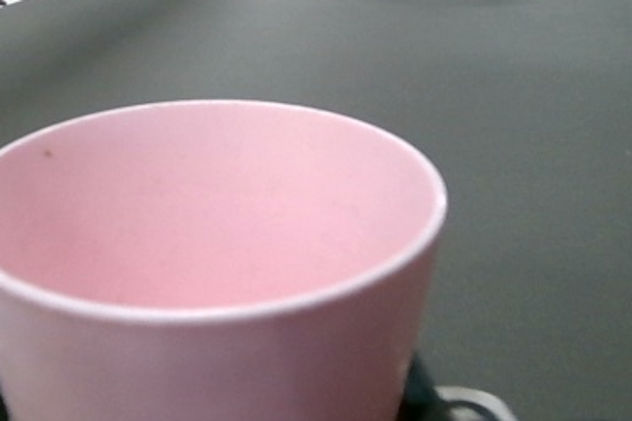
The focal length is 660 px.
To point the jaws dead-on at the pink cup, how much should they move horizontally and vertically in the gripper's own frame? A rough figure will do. The in-plane displacement between the gripper axis and the pink cup amounts to 0cm right and 3cm up.
